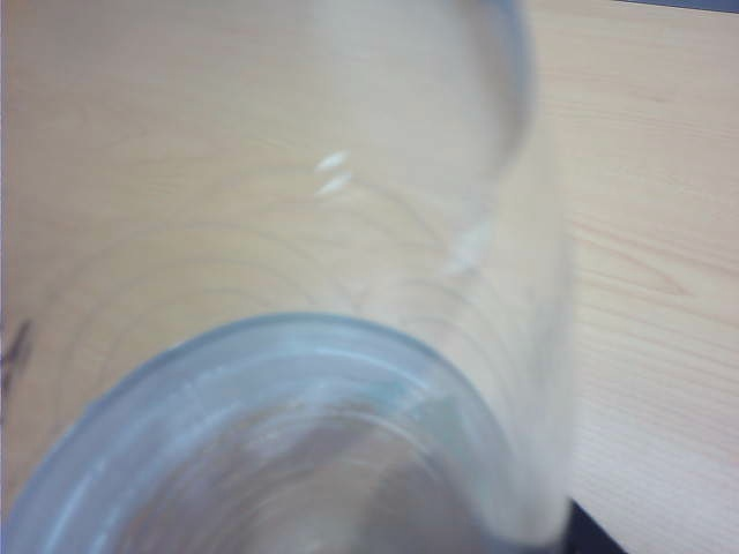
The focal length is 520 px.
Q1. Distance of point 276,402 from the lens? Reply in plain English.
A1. Maybe 22.1 centimetres.

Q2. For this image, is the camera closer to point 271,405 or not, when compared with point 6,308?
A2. yes

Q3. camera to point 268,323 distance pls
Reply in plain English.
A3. Looks like 24.9 centimetres.

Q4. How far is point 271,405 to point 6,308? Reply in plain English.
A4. They're about 15.7 centimetres apart.

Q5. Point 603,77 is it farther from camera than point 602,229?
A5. yes

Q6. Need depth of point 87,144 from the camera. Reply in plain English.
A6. Roughly 37.7 centimetres from the viewpoint.

